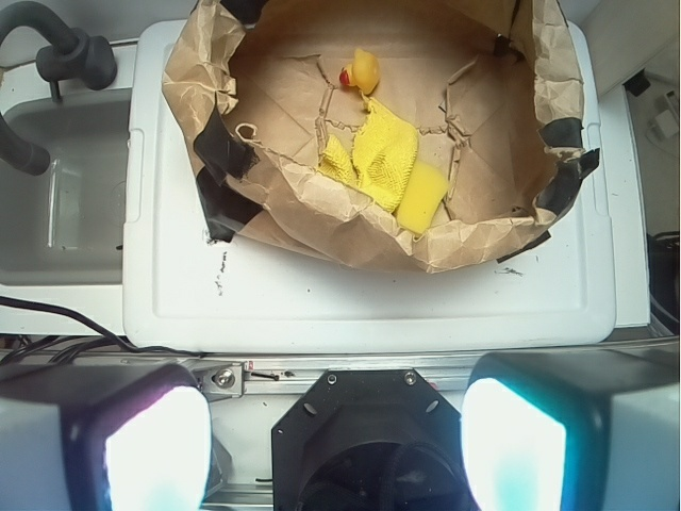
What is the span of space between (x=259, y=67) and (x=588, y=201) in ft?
1.041

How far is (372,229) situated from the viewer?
7.35 inches

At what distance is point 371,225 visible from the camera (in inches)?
7.27

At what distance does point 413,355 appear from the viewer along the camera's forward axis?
11.65 inches

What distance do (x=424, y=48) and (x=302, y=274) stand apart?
0.737 feet

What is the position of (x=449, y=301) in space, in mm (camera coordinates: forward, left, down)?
(295, -107, 35)

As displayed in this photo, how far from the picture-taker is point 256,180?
200 millimetres

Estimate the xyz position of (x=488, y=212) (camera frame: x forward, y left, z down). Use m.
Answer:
(0.288, -0.137, -0.040)

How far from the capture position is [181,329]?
0.298 m

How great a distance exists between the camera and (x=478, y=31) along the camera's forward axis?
0.950ft

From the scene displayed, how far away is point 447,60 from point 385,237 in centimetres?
21.1

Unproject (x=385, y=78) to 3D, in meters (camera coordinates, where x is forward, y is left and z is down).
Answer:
(0.300, -0.054, -0.159)

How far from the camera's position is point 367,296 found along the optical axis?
0.297 m

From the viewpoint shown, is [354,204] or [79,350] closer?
[354,204]

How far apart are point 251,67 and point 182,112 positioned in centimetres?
12.1

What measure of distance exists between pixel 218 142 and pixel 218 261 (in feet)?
0.424

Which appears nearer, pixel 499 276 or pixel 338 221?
pixel 338 221

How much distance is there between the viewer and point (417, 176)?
27.7 cm

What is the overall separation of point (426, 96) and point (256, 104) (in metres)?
0.147

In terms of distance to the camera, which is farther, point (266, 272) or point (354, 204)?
point (266, 272)

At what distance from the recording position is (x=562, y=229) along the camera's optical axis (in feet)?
0.984
